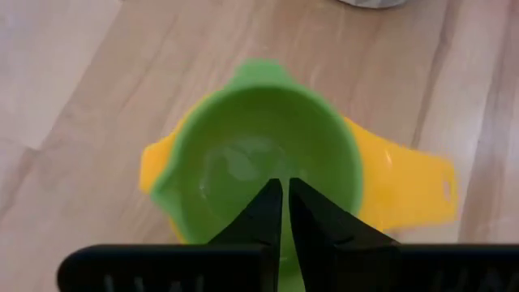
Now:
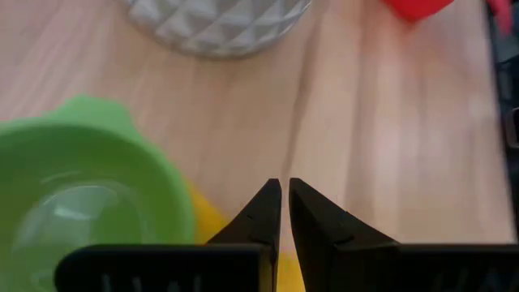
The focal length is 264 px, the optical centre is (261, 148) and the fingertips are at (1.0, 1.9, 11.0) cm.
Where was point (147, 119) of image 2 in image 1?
[305, 71]
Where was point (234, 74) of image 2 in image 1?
[380, 25]
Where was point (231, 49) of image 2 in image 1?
[381, 1]
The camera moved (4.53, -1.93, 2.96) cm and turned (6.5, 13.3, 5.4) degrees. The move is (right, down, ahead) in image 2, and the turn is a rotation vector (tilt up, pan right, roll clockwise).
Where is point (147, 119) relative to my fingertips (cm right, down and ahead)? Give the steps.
Match in image 1: (305, 71)
Lens distortion: small
Without the rotation = (305, 71) rotated by (-6.5, -13.3, -5.4) degrees = (237, 102)
Disparity in x = 237 - 147 = 90 px
Pixels from centre = 237 - 261 = -24 px
Depth = (focal length · move right - pixels from centre · move ahead) / disparity = (264 · 4.53 - (-24) · 2.96) / 90 = (1195.92 - (-71.04)) / 90 = 1266.96 / 90 = 14.1 cm
Right of the camera = (x - centre x) · depth / focal length = (147 - 261) · 14.1 / 264 = -6.1 cm
Down from the camera = (y - centre y) · depth / focal length = (119 - 148) · 14.1 / 264 = -1.5 cm
Offset = (right, down, depth) - fingertips = (-6.1, -1.5, 14.1) - (1.0, 1.9, 11.0) = (-7.1, -3.4, 3.1) cm
Between the fingers? no
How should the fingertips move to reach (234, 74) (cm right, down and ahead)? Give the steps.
Match in image 1: (380, 25)
Lens distortion: small
Without the rotation = (380, 25) rotated by (-6.5, -13.3, -5.4) degrees = (300, 60)
Disparity in x = 300 - 234 = 66 px
Pixels from centre = 300 - 261 = 39 px
Depth = (focal length · move right - pixels from centre · move ahead) / disparity = (264 · 4.53 - 39 · 2.96) / 66 = (1195.92 - 115.44) / 66 = 1080.48 / 66 = 16.4 cm
Right of the camera = (x - centre x) · depth / focal length = (234 - 261) · 16.4 / 264 = -1.7 cm
Down from the camera = (y - centre y) · depth / focal length = (74 - 148) · 16.4 / 264 = -4.6 cm
Offset = (right, down, depth) - fingertips = (-1.7, -4.6, 16.4) - (1.0, 1.9, 11.0) = (-2.7, -6.5, 5.4) cm
Between the fingers? no
